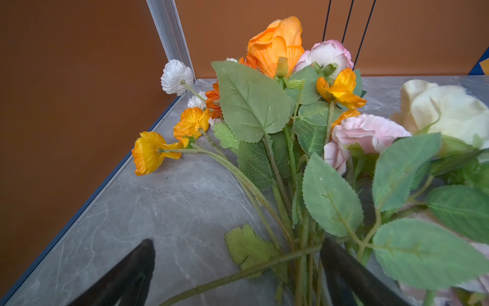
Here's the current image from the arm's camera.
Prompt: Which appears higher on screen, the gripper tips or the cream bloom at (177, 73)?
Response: The cream bloom at (177, 73).

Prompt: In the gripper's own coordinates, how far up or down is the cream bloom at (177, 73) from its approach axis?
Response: 2.6 inches up.

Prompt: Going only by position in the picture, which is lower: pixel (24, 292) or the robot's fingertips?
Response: Pixel (24, 292).

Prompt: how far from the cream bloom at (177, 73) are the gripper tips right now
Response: 11.0 inches.

